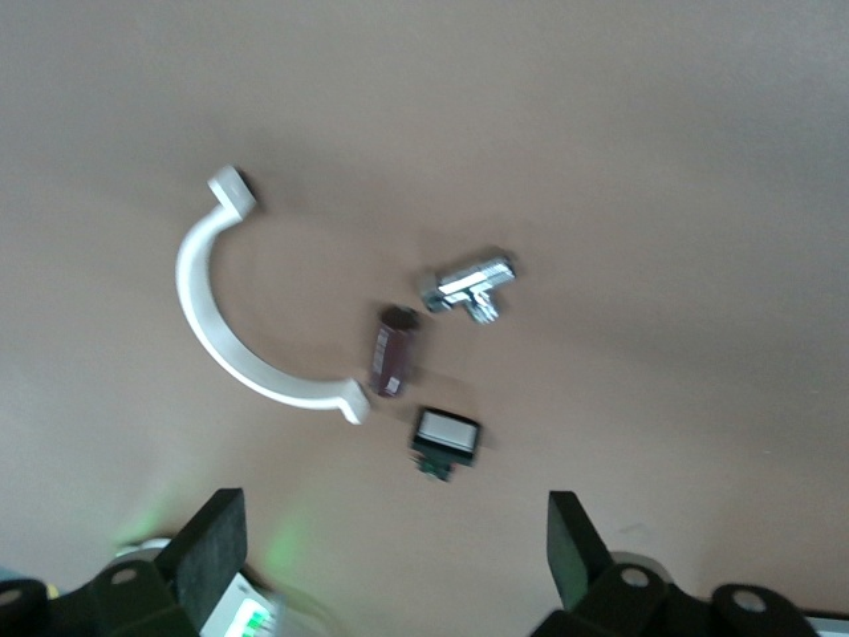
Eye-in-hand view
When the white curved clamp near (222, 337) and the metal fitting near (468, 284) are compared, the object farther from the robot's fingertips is the white curved clamp.
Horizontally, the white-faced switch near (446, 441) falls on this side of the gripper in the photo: right
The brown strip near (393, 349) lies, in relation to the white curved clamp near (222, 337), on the right side of it in the image.
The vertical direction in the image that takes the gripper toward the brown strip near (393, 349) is up.
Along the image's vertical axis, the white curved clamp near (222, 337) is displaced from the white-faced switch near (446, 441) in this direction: up.
